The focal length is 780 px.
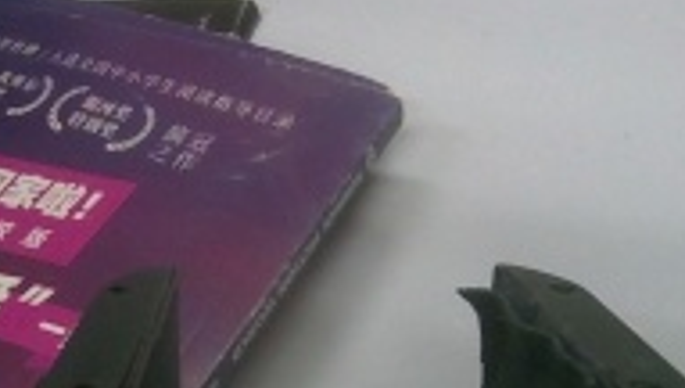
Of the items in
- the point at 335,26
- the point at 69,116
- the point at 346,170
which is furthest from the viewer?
the point at 335,26

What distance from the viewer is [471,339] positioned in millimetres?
149

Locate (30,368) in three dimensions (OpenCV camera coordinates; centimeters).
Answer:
(-6.4, 3.6, 15.2)

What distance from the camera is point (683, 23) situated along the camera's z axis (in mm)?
198

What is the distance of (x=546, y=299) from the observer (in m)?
0.092

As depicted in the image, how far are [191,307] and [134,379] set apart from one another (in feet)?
0.274

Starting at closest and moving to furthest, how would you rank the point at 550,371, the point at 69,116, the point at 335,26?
the point at 550,371, the point at 69,116, the point at 335,26

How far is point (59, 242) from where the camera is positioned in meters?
0.173

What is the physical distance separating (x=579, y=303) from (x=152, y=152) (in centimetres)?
12.2

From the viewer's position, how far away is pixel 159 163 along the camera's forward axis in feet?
0.603

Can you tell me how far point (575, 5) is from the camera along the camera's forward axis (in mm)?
209

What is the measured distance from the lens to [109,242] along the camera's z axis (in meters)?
0.171

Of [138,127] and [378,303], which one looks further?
[138,127]

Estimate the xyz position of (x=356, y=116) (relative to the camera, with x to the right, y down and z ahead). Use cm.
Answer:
(0.3, -1.7, 18.3)

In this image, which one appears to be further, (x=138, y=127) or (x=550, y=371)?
(x=138, y=127)

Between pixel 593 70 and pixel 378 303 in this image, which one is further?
pixel 593 70

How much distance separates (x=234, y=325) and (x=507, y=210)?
62mm

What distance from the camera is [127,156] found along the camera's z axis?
187 millimetres

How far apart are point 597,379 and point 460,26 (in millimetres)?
147

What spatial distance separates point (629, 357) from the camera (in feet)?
0.259

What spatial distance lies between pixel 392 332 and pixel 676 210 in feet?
0.203

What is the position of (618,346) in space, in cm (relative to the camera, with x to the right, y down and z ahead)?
(2.8, 1.6, 8.1)
